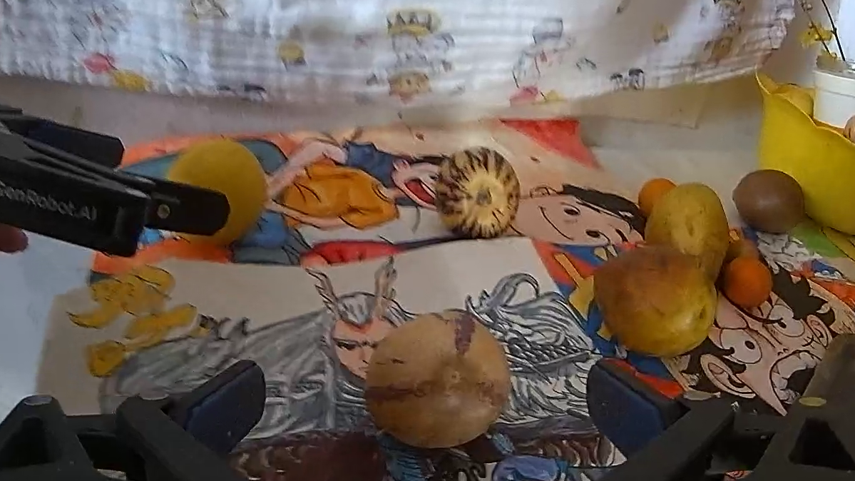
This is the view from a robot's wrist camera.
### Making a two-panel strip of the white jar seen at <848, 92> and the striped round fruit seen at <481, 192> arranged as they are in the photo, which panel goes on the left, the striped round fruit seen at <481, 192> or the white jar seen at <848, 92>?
The striped round fruit

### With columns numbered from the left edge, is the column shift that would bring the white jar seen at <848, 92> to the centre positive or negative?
Negative

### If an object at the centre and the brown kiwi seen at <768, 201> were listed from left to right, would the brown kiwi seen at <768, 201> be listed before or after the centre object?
After

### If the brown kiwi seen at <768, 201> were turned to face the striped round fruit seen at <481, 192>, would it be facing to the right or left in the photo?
Left

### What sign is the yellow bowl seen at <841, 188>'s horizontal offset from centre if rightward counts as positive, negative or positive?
Positive

